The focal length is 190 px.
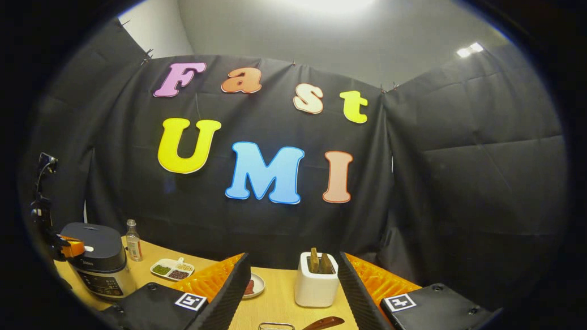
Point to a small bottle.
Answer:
(132, 241)

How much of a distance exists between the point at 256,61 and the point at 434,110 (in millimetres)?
1165

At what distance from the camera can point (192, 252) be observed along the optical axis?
0.711 m

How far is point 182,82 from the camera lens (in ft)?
2.880

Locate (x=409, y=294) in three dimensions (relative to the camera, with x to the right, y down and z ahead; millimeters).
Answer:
(57, 70, 52)

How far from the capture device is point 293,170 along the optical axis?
2.999 feet

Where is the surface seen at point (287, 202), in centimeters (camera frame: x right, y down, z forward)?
(-3.1, 20.8, 87.4)

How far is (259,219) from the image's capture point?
826mm

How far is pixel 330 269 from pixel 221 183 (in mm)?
641

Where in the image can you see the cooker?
(98,261)

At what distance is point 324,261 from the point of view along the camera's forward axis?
1.656 feet

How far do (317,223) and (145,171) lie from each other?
0.974 m

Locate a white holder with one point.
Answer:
(316, 288)

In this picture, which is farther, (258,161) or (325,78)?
(325,78)

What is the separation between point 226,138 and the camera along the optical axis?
0.872m

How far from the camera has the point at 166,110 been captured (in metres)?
0.814

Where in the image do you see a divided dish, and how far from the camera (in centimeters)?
(173, 269), 48.8 centimeters

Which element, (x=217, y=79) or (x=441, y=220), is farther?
(x=217, y=79)

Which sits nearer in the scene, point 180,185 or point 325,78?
point 180,185

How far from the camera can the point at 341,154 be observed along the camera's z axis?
1.009m

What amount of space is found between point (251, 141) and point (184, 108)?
0.465 meters
